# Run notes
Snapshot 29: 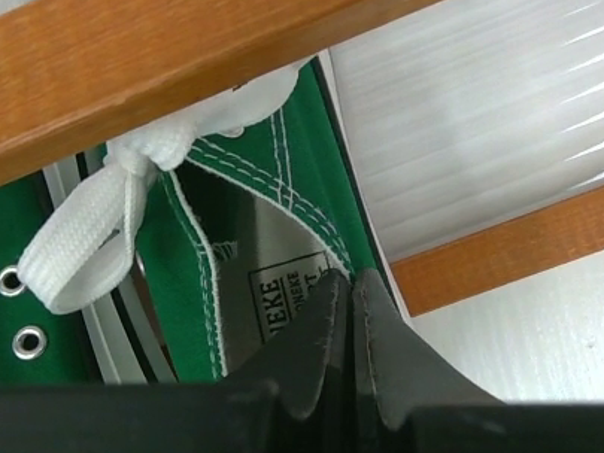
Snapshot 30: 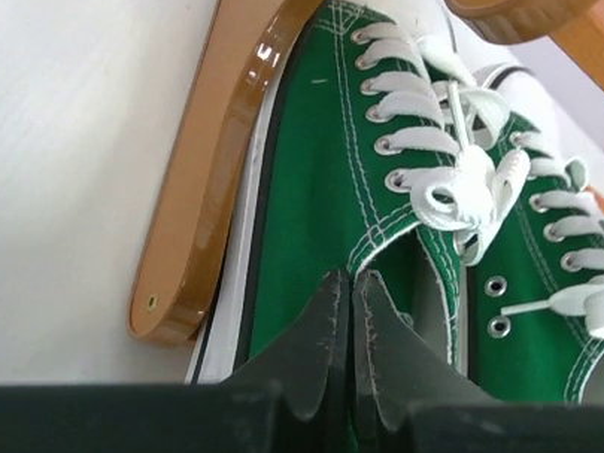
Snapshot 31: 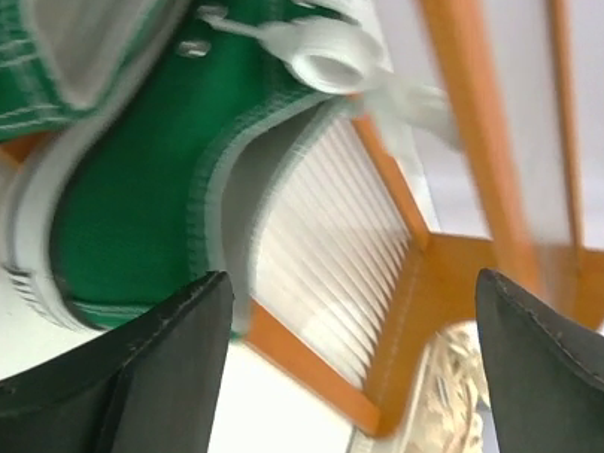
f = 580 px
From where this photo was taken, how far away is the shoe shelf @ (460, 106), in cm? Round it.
It's about 15cm away.
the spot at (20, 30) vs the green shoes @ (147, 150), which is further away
My answer is the green shoes @ (147, 150).
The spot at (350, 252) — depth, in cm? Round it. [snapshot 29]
15cm or so.
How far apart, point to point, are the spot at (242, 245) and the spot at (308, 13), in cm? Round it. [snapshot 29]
~9cm
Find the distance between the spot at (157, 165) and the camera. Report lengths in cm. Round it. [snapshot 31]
18cm from the camera.
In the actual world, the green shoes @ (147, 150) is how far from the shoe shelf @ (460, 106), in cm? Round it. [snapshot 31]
I'd say 9cm.
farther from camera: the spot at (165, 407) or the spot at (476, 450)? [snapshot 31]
The spot at (476, 450) is the more distant one.
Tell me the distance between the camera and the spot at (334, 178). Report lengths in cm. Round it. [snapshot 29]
I'd say 15cm.
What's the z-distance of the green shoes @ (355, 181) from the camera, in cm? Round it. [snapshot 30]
Estimated at 16cm.
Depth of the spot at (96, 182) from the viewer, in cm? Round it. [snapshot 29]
Looks like 13cm.
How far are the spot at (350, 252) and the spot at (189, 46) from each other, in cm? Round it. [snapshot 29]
Somewhere around 8cm.
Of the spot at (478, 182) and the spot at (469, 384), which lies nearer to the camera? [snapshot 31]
The spot at (478, 182) is nearer.
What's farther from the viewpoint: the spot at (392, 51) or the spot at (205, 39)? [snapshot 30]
The spot at (205, 39) is further away.
